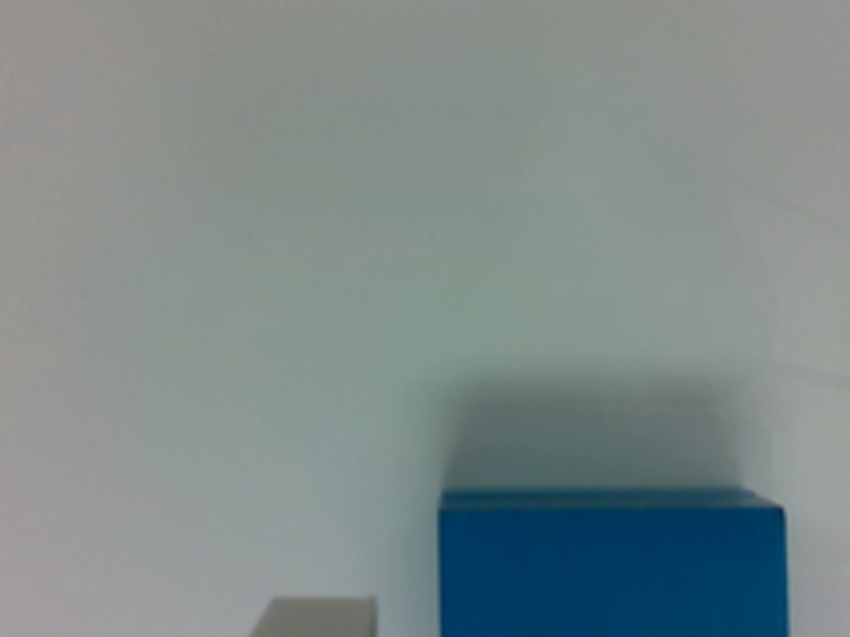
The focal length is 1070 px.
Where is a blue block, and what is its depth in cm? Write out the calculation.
Location: (613, 621)
Edges: (442, 626), (785, 626)
Span in the image = 785 − 442 = 343 px
True span ≈ 6.8 cm
Depth = focal length × true span / span in the image = 1070 × 6.8 / 343 = 21.2 cm
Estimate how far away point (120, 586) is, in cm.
24.3
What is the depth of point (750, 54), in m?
0.24
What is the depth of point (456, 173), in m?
0.24
